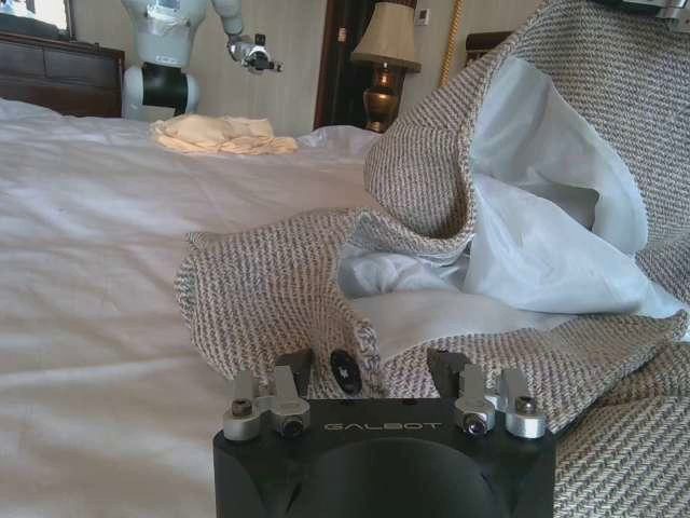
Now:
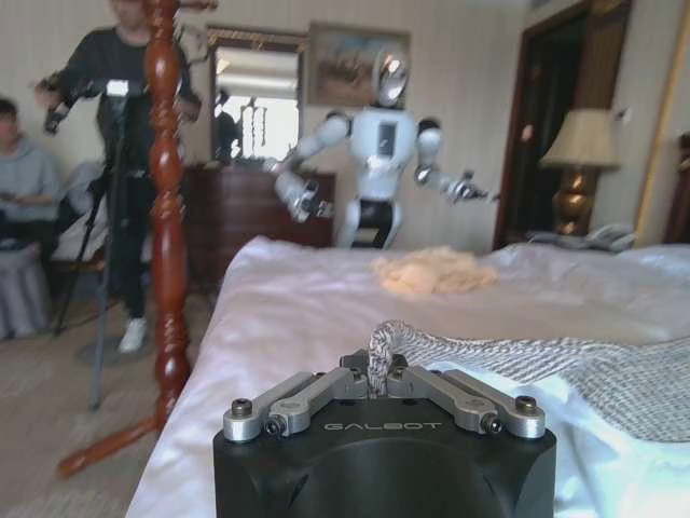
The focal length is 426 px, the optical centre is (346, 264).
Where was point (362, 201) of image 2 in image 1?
[146, 66]
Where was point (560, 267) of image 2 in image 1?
[358, 142]
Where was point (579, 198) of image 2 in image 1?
[386, 96]
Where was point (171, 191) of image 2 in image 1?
out of view
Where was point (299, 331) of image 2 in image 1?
[3, 161]
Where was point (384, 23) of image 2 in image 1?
out of view
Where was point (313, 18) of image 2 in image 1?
out of view
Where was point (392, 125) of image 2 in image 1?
out of view
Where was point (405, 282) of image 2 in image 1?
[184, 138]
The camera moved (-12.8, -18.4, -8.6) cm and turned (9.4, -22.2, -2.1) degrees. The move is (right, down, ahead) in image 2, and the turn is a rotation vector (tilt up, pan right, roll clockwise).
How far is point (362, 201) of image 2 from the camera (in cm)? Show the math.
Same point in image 1: (146, 66)
Lens distortion: small
Corrected for the turn = (146, 66) rotated by (-9.4, 22.2, 2.1) degrees = (335, 156)
Shift in y = 156 − 201 = -45 px
Pixels from centre = 156 − 264 = -108 px
Depth = (focal length × move down − pixels from centre × move ahead) ÷ shift = (426 × (-18.4) − (-108) × (-8.6)) ÷ (-45) = (-7838.4 − 928.8) ÷ (-45) = -8767.2 ÷ (-45) = 194.8 cm
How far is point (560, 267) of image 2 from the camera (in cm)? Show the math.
Same point in image 1: (358, 142)
Lens distortion: small
Corrected for the turn = (358, 142) rotated by (-9.4, 22.2, 2.1) degrees = (534, 212)
Shift in y = 212 − 267 = -55 px
Pixels from centre = 212 − 264 = -52 px
Depth = (focal length × move down − pixels from centre × move ahead) ÷ shift = (426 × (-18.4) − (-52) × (-8.6)) ÷ (-55) = (-7838.4 − 447.2) ÷ (-55) = -8285.6 ÷ (-55) = 150.6 cm
